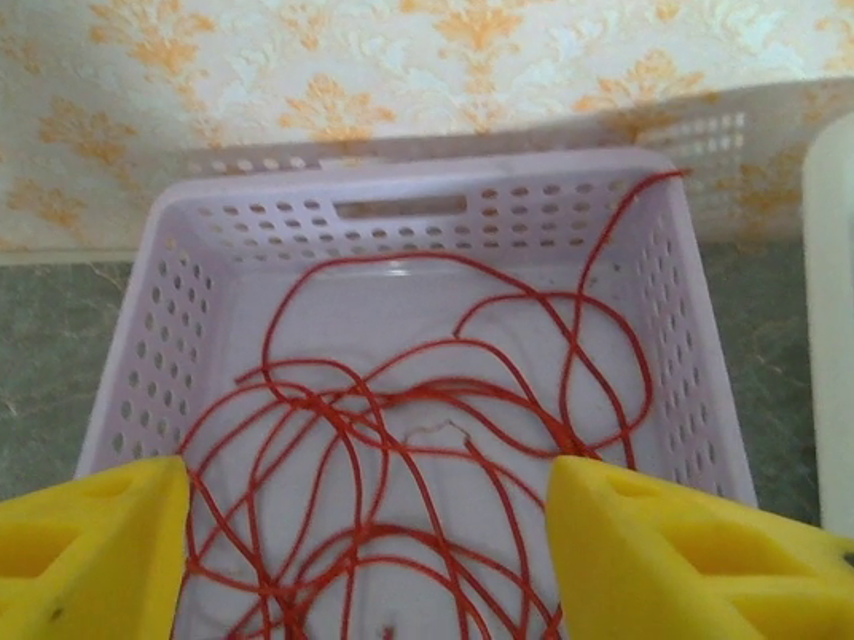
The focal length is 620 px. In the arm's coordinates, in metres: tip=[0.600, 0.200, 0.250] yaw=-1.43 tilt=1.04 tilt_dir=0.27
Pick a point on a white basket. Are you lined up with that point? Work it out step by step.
White basket: pixel (835, 171)
Going straight down, the gripper lands at: (478, 595)
Gap right in the picture ~ 0.155 m
Gap up in the picture ~ 0.131 m
Picture right, in the arm's axes = (cos(yaw), sin(yaw)) = (cos(-1.43), sin(-1.43)) = (0.140, -0.990)
Picture up, in the arm's axes = (-sin(yaw), cos(yaw)) = (0.990, 0.140)
Move = gap right * picture right + gap up * picture up = 0.155 * (0.140, -0.990) + 0.131 * (0.990, 0.140) = (0.151, -0.135) m
New position = tip + move = (0.600, 0.200) + (0.151, -0.135) = (0.751, 0.065) m
Length of the move = sqrt(0.151**2 + (-0.135)**2) = 0.203 m
Lined up (within 0.02 m)? 0.203 >= 0.02, so no
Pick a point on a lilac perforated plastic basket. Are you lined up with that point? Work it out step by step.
Lilac perforated plastic basket: pixel (227, 242)
Going straight down, the gripper lands at: (478, 595)
Gap right in the picture ~ -0.121 m
Gap up in the picture ~ 0.176 m
Picture right, in the arm's axes = (cos(yaw), sin(yaw)) = (cos(-1.43), sin(-1.43)) = (0.140, -0.990)
Picture up, in the arm's axes = (-sin(yaw), cos(yaw)) = (0.990, 0.140)
Move = gap right * picture right + gap up * picture up = -0.121 * (0.140, -0.990) + 0.176 * (0.990, 0.140) = (0.157, 0.144) m
New position = tip + move = (0.600, 0.200) + (0.157, 0.144) = (0.757, 0.344) m
Length of the move = sqrt(0.157**2 + 0.144**2) = 0.213 m
Lined up (within 0.02 m)? 0.213 >= 0.02, so no
